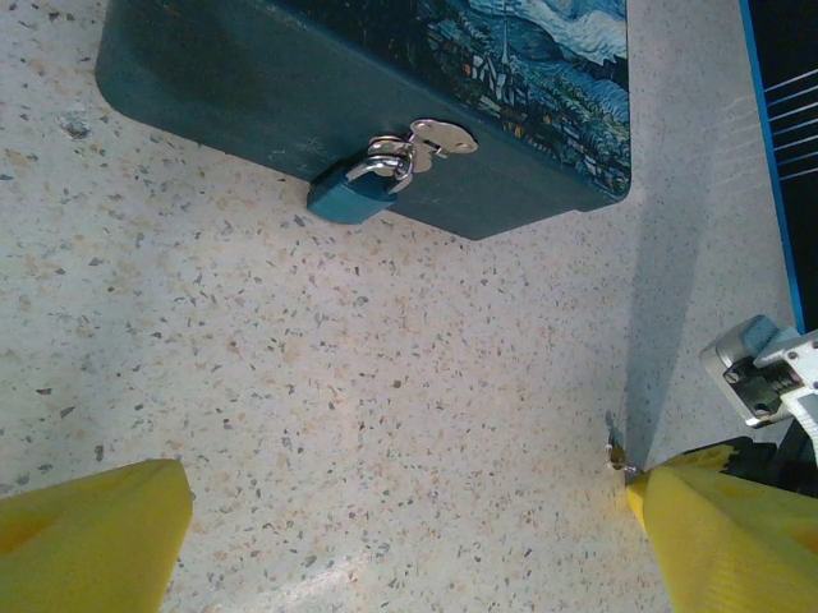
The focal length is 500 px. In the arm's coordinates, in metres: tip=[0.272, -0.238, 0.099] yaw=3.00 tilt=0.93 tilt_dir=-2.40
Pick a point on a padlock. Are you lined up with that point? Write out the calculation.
Padlock: pixel (348, 194)
Spot straight below the gripper: (241, 452)
Error right in the picture: about 0.022 m
Error up in the picture: about 0.086 m
Picture right, in the arm's axes = (cos(yaw), sin(yaw)) = (cos(3.00), sin(3.00)) = (-0.990, 0.141)
Picture up, in the arm's axes = (-sin(yaw), cos(yaw)) = (-0.141, -0.990)
Move = error right * picture right + error up * picture up = 0.022 * (-0.990, 0.141) + 0.086 * (-0.141, -0.990) = (-0.034, -0.082) m
New position = tip + move = (0.272, -0.238) + (-0.034, -0.082) = (0.238, -0.320) m
Length of the move = sqrt((-0.034)^2 + (-0.082)^2) = 0.089 m
Lined up (within 0.02 m)? 0.089 >= 0.02, so no
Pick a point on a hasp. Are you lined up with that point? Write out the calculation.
Hasp: pixel (441, 134)
Spot straight below the gripper: (241, 452)
Error right in the picture: about 0.027 m
Error up in the picture: about 0.092 m
Picture right, in the arm's axes = (cos(yaw), sin(yaw)) = (cos(3.00), sin(3.00)) = (-0.990, 0.141)
Picture up, in the arm's axes = (-sin(yaw), cos(yaw)) = (-0.141, -0.990)
Move = error right * picture right + error up * picture up = 0.027 * (-0.990, 0.141) + 0.092 * (-0.141, -0.990) = (-0.040, -0.087) m
New position = tip + move = (0.272, -0.238) + (-0.040, -0.087) = (0.232, -0.325) m
Length of the move = sqrt((-0.040)^2 + (-0.087)^2) = 0.096 m
Lined up (within 0.02 m)? 0.096 >= 0.02, so no
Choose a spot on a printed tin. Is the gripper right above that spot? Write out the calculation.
Printed tin: pixel (230, 77)
Spot straight below the gripper: (241, 452)
Error right in the picture: about -0.027 m
Error up in the picture: about 0.098 m
Picture right, in the arm's axes = (cos(yaw), sin(yaw)) = (cos(3.00), sin(3.00)) = (-0.990, 0.141)
Picture up, in the arm's axes = (-sin(yaw), cos(yaw)) = (-0.141, -0.990)
Move = error right * picture right + error up * picture up = -0.027 * (-0.990, 0.141) + 0.098 * (-0.141, -0.990) = (0.013, -0.101) m
New position = tip + move = (0.272, -0.238) + (0.013, -0.101) = (0.285, -0.339) m
Length of the move = sqrt(0.013^2 + (-0.101)^2) = 0.102 m
Lined up (within 0.02 m)? 0.102 >= 0.02, so no
